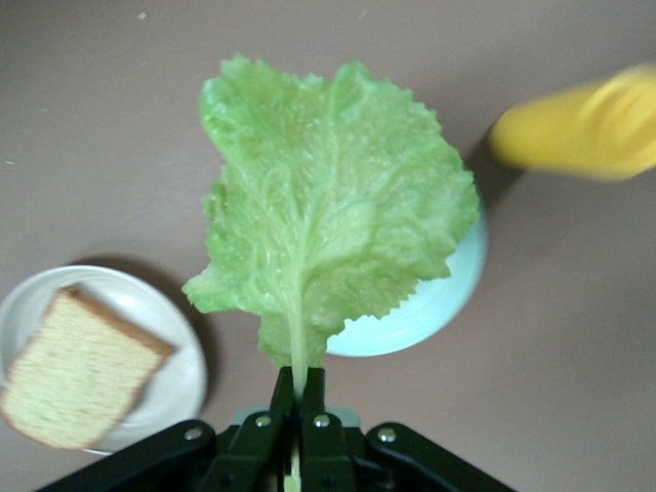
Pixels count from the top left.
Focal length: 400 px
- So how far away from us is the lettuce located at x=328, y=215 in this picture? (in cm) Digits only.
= 16.1
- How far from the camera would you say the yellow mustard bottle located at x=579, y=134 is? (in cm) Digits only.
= 19.3
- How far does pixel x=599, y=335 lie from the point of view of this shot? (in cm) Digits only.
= 36.4
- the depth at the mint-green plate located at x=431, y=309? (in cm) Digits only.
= 34.7
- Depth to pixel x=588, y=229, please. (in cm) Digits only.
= 34.0
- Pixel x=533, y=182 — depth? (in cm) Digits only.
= 33.3
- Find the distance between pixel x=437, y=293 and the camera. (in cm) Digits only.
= 34.5
